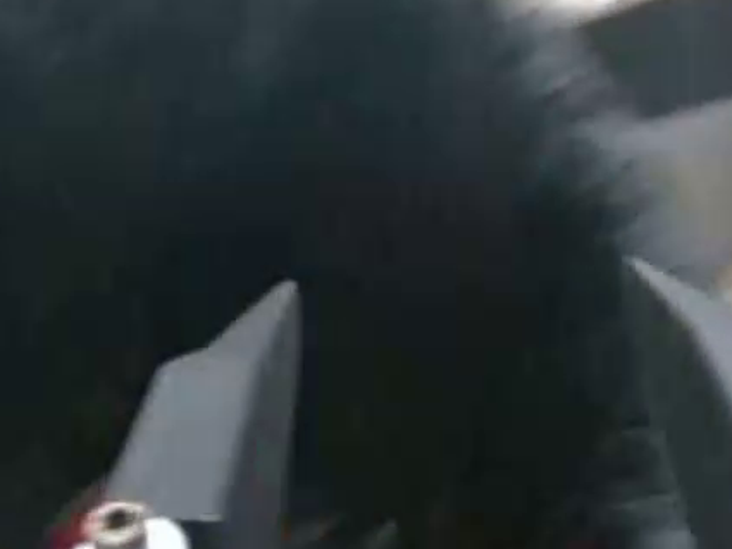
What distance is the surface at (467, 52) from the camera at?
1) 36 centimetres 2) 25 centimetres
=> 2) 25 centimetres
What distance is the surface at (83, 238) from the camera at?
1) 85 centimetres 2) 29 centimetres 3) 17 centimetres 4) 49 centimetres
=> 2) 29 centimetres
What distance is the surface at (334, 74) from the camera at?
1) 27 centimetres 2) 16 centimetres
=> 1) 27 centimetres
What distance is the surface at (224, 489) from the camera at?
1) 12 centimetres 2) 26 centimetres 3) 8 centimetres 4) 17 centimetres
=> 3) 8 centimetres
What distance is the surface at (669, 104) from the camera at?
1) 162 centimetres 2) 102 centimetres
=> 2) 102 centimetres
